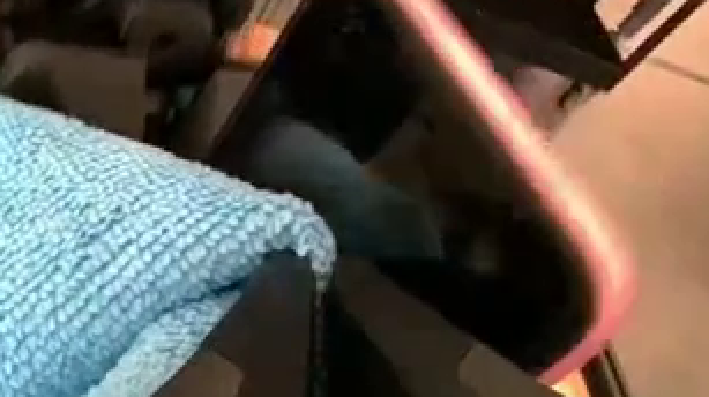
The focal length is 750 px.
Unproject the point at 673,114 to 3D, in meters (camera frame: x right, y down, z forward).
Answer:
(1.228, -0.335, 3.110)

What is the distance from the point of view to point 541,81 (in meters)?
2.654

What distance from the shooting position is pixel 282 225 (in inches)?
3.91

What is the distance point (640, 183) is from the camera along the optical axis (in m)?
2.629

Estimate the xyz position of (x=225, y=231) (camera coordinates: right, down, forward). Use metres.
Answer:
(-0.017, 0.004, 0.097)

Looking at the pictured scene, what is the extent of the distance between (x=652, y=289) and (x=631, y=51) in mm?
760

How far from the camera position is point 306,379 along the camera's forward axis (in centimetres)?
7.1

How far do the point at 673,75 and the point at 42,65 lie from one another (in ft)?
11.654

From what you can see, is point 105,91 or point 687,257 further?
point 687,257

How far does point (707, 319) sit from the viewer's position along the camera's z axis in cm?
231.6

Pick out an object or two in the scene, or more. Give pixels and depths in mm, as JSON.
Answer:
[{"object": "pink-backed phone", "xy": [509, 178], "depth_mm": 112}]

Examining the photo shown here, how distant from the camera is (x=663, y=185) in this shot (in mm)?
2693

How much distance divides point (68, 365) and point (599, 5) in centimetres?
290.4

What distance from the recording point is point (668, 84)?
128.74 inches

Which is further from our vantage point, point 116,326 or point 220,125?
point 220,125

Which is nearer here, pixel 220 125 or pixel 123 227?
pixel 123 227

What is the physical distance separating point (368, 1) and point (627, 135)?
2832 mm

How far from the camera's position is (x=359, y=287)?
0.296ft
